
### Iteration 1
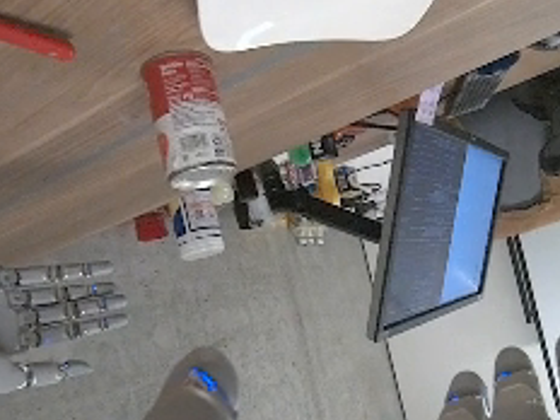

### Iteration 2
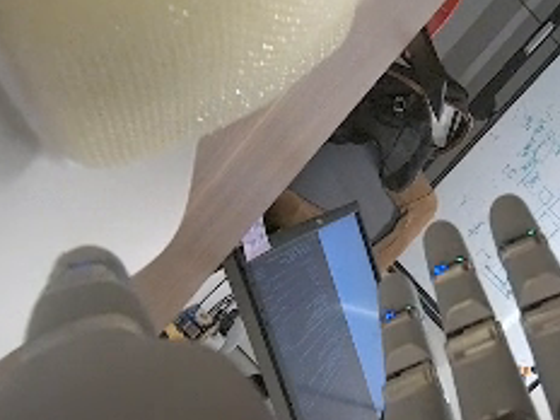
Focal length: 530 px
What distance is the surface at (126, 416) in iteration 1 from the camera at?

Close to 4.3 feet.

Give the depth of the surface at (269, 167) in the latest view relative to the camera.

Around 1.3 feet.

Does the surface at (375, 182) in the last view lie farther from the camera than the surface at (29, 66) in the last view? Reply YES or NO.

YES

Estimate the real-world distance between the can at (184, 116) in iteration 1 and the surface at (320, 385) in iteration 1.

They're about 5.5 feet apart.

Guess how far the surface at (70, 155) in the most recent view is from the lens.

Close to 0.5 feet.

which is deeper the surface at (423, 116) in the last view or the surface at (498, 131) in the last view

The surface at (498, 131) in the last view lies farther out.

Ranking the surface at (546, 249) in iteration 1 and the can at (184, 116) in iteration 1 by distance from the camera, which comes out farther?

The surface at (546, 249) in iteration 1, by depth.

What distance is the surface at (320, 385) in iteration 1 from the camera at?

Around 6.6 feet.

